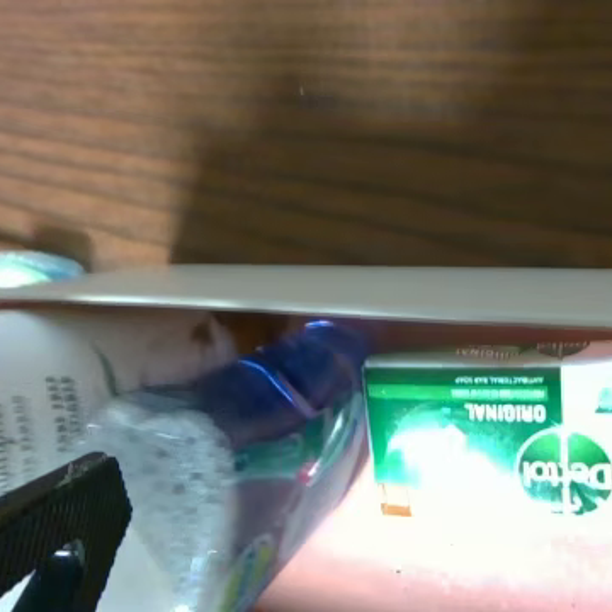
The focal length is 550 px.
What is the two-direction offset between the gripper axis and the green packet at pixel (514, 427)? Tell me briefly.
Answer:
Move 3.8 cm to the right and 2.7 cm down.
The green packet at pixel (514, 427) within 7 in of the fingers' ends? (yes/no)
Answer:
Yes
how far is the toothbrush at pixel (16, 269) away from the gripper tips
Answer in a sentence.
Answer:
The toothbrush at pixel (16, 269) is located 21.3 cm from the end effector's fingertips.
